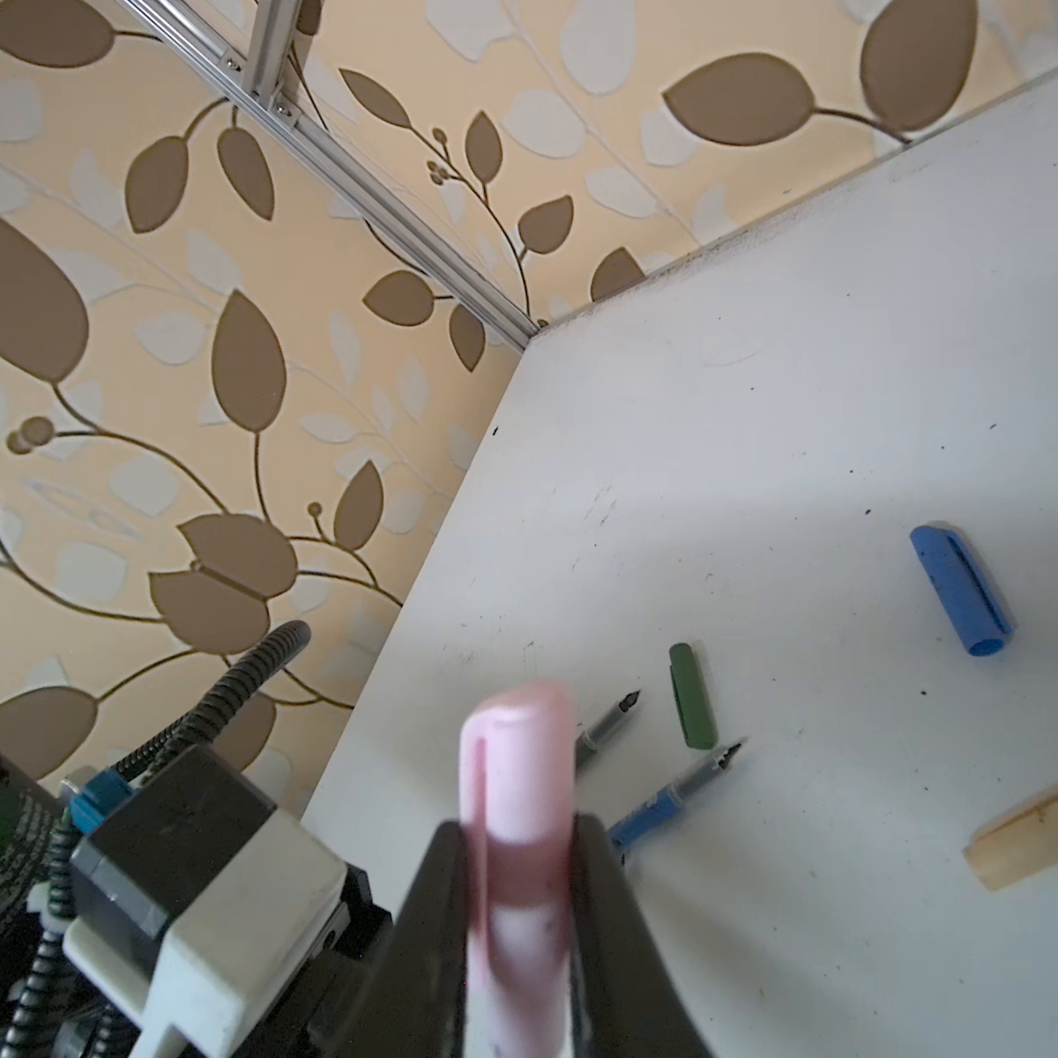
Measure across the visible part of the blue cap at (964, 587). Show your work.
Real size ≈ 5.7 cm
Opposite edges: (931, 523), (997, 651)
Size in the image = √((997 - 931)² + (651 - 523)²) = 144 px
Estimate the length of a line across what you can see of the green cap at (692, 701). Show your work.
Real size ≈ 5.7 cm
Opposite edges: (677, 644), (705, 750)
Size in the image = √((705 - 677)² + (750 - 644)²) = 110 px
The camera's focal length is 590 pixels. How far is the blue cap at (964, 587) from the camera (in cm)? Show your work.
Depth = focal length · real size / size in the image = 590 · 5.7 / 144 = 23.4 cm
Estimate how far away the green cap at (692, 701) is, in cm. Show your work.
Depth = focal length · real size / size in the image = 590 · 5.7 / 110 = 30.6 cm
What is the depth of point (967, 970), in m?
0.195
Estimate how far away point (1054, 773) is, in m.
0.201
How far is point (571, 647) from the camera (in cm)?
43.3
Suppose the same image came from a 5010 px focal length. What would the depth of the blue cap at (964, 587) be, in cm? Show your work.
Depth = focal length · real size / size in the image = 5010 · 5.7 / 144 = 198.3 cm
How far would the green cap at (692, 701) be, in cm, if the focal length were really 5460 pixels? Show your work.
Depth = focal length · real size / size in the image = 5460 · 5.7 / 110 = 282.9 cm
